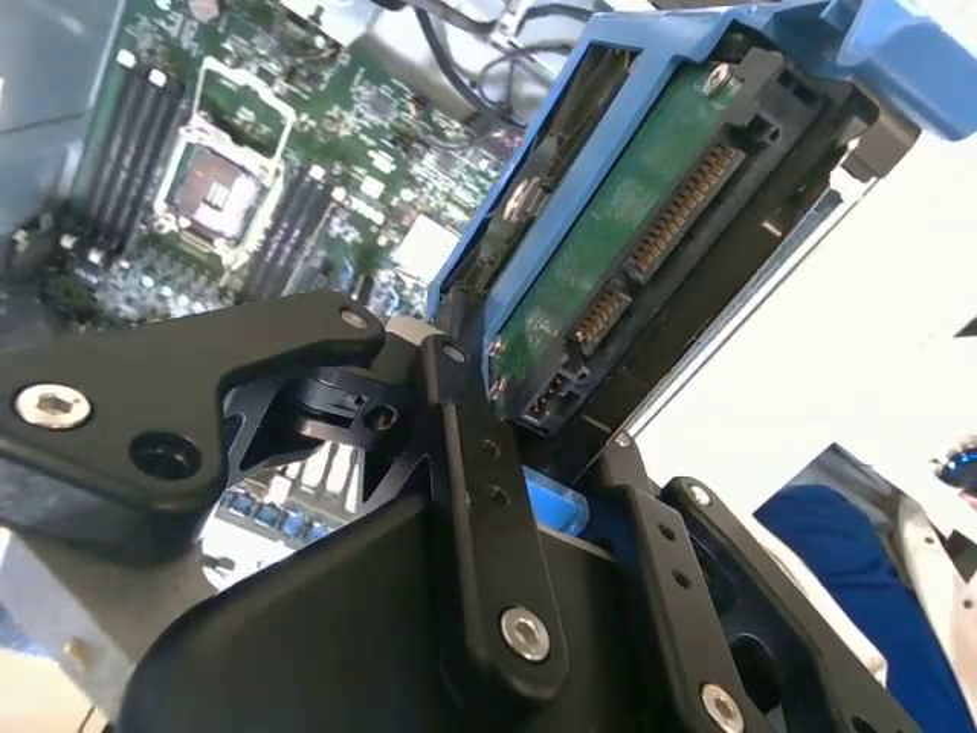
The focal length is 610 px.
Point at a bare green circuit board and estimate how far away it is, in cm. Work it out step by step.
Pixel: (673, 136)
Edge pixels: (508, 393), (711, 96)
Apparent span = √((711 − 508)² + (393 − 96)²) = 360 px
Physical span ≈ 6.4 cm
Distance = focal length × physical span / apparent span = 610 × 6.4 / 360 = 10.8 cm
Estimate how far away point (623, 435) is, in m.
0.128
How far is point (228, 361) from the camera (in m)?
0.083
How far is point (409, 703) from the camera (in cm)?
6.1
